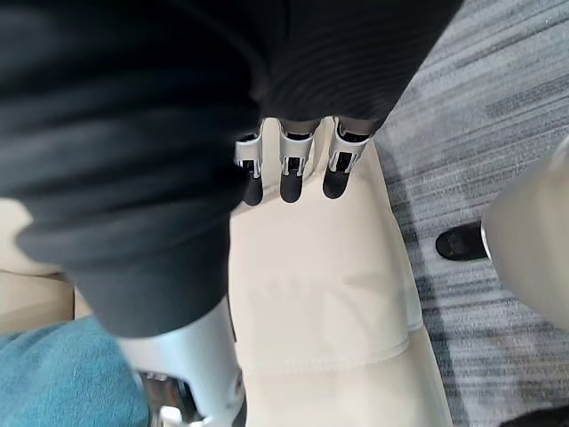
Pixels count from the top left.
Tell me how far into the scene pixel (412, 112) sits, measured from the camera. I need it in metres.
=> About 0.607 metres.
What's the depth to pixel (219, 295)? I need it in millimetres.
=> It's 66 millimetres away.
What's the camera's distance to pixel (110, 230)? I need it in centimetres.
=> Estimated at 5.0 centimetres.
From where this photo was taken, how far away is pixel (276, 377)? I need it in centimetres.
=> Close to 24.8 centimetres.
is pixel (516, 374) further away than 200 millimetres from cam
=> yes
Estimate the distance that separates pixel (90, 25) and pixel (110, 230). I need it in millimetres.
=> Roughly 32 millimetres.
